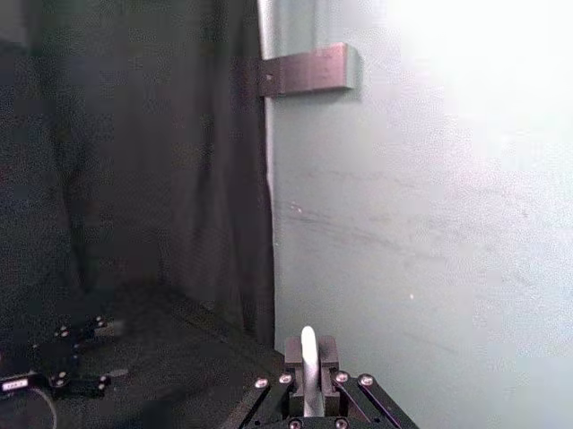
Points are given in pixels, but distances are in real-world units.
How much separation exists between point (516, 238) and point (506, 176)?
0.107 metres

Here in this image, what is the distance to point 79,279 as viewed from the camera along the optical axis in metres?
0.785

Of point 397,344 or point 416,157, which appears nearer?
point 416,157

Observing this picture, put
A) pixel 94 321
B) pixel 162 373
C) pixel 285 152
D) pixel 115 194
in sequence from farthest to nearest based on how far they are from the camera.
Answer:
pixel 285 152 > pixel 115 194 > pixel 162 373 > pixel 94 321

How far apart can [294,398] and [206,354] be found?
541 mm

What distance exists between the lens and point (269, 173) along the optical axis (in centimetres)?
94.9

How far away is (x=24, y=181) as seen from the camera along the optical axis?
2.225ft

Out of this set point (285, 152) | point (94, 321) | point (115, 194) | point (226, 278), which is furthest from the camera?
point (226, 278)

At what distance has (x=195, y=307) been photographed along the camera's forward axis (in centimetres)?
73.7

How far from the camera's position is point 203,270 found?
965mm

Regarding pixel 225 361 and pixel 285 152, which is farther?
pixel 285 152

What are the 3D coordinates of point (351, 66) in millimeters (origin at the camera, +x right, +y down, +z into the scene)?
(134, -303, 719)

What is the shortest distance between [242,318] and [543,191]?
32.21 inches

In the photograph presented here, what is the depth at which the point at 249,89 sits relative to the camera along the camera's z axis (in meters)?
0.866

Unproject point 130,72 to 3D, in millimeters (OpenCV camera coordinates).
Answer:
(-332, -304, 745)

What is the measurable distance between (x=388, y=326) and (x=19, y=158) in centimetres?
84.2

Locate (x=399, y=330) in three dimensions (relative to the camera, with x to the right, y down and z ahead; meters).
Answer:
(0.255, 0.263, 0.794)

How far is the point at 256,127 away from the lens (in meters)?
0.895

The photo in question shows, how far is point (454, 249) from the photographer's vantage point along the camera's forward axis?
0.669 metres

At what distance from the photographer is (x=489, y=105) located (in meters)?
0.576

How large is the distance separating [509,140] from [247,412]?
2.037 feet

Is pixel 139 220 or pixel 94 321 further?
pixel 139 220

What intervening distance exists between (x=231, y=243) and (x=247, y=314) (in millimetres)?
234
